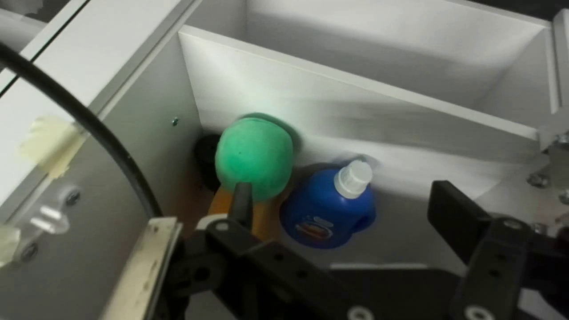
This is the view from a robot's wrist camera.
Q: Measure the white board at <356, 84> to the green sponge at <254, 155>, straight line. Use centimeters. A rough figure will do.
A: approximately 9 centimeters
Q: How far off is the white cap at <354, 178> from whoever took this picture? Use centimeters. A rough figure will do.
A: approximately 24 centimeters
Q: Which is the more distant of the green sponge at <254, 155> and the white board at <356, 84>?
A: the green sponge
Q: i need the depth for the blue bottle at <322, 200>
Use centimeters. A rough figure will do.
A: approximately 27 centimeters
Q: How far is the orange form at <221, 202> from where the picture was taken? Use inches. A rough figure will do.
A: approximately 11 inches
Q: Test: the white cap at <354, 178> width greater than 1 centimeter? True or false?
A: true
